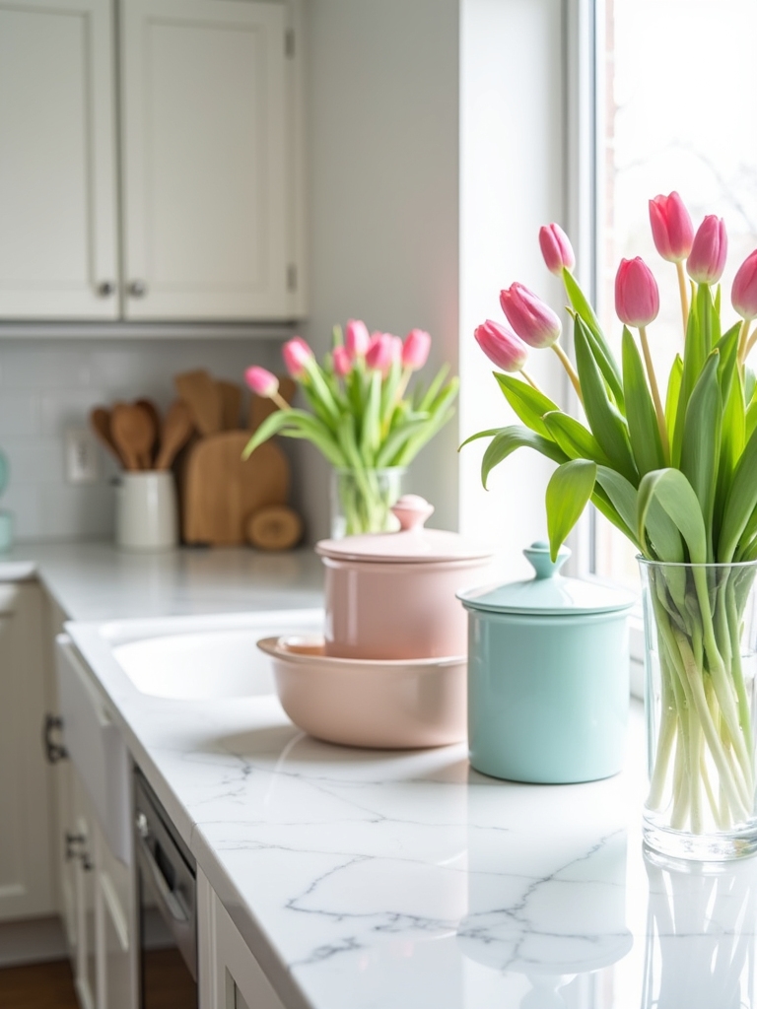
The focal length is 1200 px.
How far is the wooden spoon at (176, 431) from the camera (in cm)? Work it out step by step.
Edges: (183, 401), (160, 470)
Real span across the line of sight ≈ 18.1 cm
Apparent span = √((183 − 160)² + (470 − 401)²) = 73 px
Distance = focal length × real span ÷ apparent span = 1200 × 18.1 ÷ 73 = 297.5 cm
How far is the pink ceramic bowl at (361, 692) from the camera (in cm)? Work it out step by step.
Edges: (258, 648), (466, 680)
Real span across the line of sight ≈ 22.1 cm
Apparent span = √((466 − 258)² + (680 − 648)²) = 210 px
Distance = focal length × real span ÷ apparent span = 1200 × 22.1 ÷ 210 = 126.3 cm
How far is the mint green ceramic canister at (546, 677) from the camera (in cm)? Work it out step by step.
Edges: (544, 542), (544, 784)
Real span across the line of sight ≈ 23.0 cm
Apparent span = 784 − 542 = 242 px
Distance = focal length × real span ÷ apparent span = 1200 × 23.0 ÷ 242 = 114.0 cm
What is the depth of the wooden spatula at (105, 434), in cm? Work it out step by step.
Edges: (107, 407), (122, 467)
Real span across the line of sight ≈ 15.4 cm
Apparent span = √((122 − 107)² + (467 − 407)²) = 62 px
Distance = focal length × real span ÷ apparent span = 1200 × 15.4 ÷ 62 = 298.1 cm
